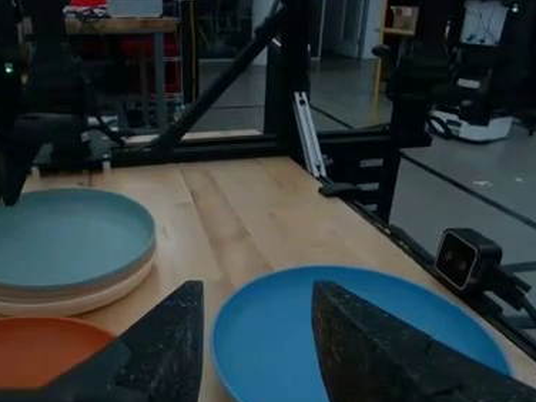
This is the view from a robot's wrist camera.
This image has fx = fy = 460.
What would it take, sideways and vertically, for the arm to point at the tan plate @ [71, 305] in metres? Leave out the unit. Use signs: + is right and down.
[-0.137, 0.139]

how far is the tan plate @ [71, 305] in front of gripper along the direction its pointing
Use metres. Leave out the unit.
0.241

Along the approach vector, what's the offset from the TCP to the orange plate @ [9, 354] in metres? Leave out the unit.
0.184

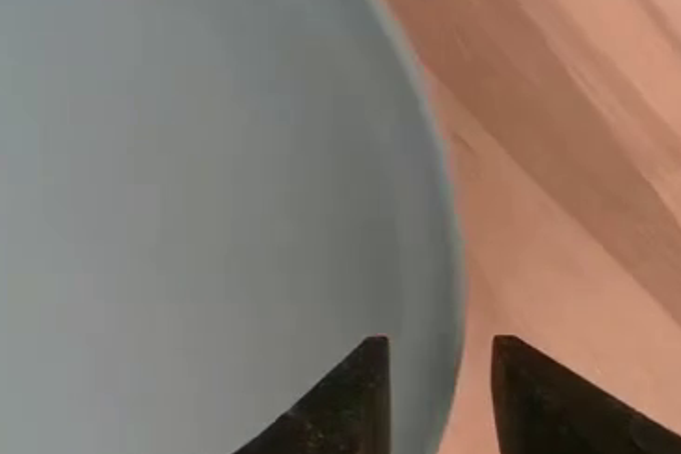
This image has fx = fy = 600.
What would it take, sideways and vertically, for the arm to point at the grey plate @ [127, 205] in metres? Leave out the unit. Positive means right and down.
[-0.078, -0.013]

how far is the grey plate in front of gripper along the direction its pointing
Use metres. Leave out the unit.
0.052

